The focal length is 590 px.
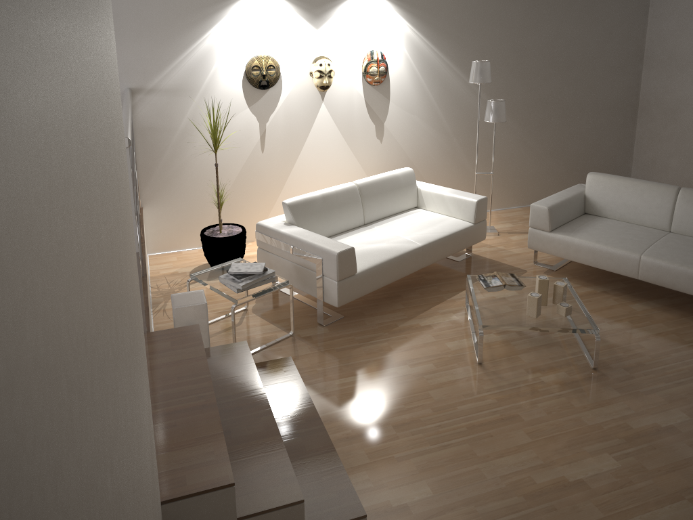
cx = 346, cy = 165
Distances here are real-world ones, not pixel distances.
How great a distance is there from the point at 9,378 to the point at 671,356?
4.21 meters

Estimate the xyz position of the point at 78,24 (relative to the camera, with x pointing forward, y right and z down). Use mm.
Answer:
(562, -254, -133)

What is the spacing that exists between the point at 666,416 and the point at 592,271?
73.7 inches

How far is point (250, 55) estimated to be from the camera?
5239 mm

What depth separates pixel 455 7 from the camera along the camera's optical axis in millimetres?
5799

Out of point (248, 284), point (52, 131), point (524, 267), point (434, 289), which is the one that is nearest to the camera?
point (52, 131)

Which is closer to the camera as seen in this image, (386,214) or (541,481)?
(541,481)

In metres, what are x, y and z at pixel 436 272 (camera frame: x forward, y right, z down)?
(4.91, 0.74, 0.89)

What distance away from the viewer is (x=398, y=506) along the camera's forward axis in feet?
8.35

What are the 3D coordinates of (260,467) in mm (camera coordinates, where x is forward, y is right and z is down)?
(2366, -344, 1207)

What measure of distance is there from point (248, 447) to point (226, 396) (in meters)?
0.38

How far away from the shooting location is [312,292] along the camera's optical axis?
13.4ft

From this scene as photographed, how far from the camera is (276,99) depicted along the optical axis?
541 centimetres

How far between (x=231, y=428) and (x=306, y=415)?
1.46 feet

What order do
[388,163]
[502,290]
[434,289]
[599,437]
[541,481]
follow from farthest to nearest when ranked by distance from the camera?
[388,163] → [434,289] → [502,290] → [599,437] → [541,481]

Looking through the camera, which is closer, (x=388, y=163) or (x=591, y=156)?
(x=388, y=163)

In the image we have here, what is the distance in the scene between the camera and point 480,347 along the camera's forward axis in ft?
11.7

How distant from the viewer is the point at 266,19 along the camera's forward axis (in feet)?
17.1

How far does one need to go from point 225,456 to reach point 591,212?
3.90 metres

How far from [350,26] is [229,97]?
1.29 m

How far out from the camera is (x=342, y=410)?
318 centimetres

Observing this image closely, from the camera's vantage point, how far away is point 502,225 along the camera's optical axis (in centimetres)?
603

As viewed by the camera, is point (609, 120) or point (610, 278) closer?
point (610, 278)
